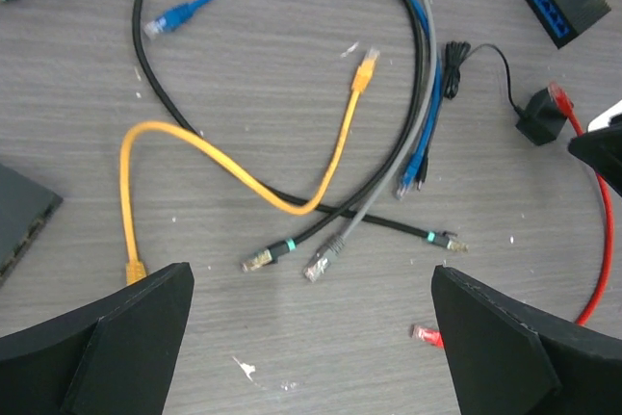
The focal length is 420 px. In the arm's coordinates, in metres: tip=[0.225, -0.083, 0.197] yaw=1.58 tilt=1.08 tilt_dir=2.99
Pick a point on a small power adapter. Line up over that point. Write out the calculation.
Small power adapter: at (541, 123)
Spot straight below the gripper: (243, 288)
Error right in the picture ≈ 0.283 m
Error up in the picture ≈ 0.163 m
Picture right, in the arm's axes = (cos(yaw), sin(yaw)) = (cos(1.58), sin(1.58)) = (-0.009, 1.000)
Picture up, in the arm's axes = (-sin(yaw), cos(yaw)) = (-1.000, -0.009)
Move = error right × picture right + error up × picture up = 0.283 × (-0.009, 1.000) + 0.163 × (-1.000, -0.009) = (-0.166, 0.282) m
Target = tip + move = (0.225, -0.083) + (-0.166, 0.282) = (0.059, 0.199) m
Distance to move = √((-0.166)² + 0.282²) = 0.327 m
Already lined up (within 0.02 m)? 0.327 ≥ 0.02, so no
